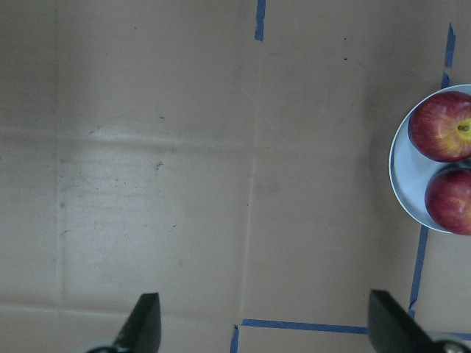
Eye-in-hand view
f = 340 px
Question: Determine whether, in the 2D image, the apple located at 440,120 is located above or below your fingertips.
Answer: The apple located at 440,120 appears above the fingertips in the 2D image.

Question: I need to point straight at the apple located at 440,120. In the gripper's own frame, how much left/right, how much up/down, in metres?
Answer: Move 0.202 metres to the right and 0.096 metres up.

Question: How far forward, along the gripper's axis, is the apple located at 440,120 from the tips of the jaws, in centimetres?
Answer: Roughly 21.4 centimetres.

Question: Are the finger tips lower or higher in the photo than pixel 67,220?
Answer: In the photo, the finger tips appear lower than pixel 67,220.

